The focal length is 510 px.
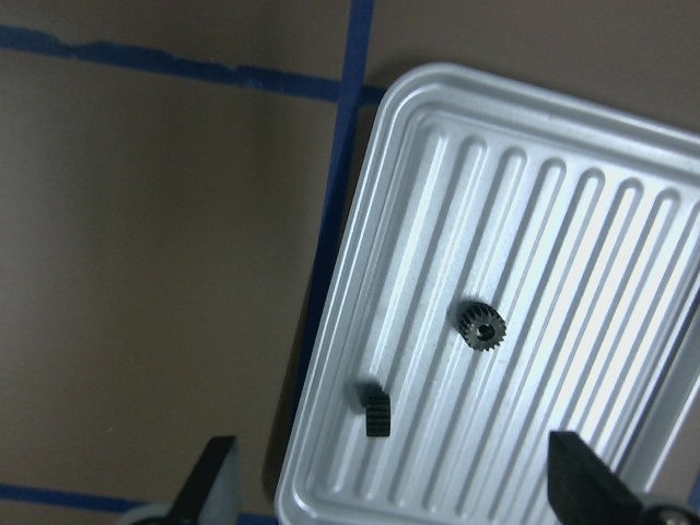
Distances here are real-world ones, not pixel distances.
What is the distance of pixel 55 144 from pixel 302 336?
14.6cm

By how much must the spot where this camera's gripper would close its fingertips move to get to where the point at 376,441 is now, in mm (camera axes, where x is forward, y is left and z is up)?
(114, 0, -39)

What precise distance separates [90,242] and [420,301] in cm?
16.3

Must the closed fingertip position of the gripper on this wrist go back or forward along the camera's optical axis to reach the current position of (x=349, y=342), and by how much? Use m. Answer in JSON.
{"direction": "forward", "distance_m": 0.098}

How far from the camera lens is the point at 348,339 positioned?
257 mm

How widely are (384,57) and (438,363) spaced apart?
15.2cm

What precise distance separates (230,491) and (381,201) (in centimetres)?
14.4

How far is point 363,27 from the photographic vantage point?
22.0 cm

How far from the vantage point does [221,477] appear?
4.99 inches

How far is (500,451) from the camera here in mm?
278

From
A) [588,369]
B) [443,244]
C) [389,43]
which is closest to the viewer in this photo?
[389,43]

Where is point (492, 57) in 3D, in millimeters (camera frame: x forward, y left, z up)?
(224, -61, 90)

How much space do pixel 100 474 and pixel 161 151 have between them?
182 millimetres

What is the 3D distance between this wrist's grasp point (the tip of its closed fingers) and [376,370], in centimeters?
10.3

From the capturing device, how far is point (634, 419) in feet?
0.91

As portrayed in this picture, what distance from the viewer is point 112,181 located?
23.5cm

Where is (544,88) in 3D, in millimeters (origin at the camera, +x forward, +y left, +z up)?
(228, -85, 77)

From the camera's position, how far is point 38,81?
0.22 m

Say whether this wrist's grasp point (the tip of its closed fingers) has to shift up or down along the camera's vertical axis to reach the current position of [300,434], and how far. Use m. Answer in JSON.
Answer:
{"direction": "down", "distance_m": 0.031}

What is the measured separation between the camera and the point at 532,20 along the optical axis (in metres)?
0.22

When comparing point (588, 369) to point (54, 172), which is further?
point (588, 369)

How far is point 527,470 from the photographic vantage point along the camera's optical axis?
11.12 inches

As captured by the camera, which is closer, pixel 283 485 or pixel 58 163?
pixel 58 163

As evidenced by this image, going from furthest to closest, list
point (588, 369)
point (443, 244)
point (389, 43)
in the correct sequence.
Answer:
point (588, 369)
point (443, 244)
point (389, 43)

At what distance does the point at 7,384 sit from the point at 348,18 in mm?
250

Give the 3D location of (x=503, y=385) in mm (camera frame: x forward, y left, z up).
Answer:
(267, -78, -67)
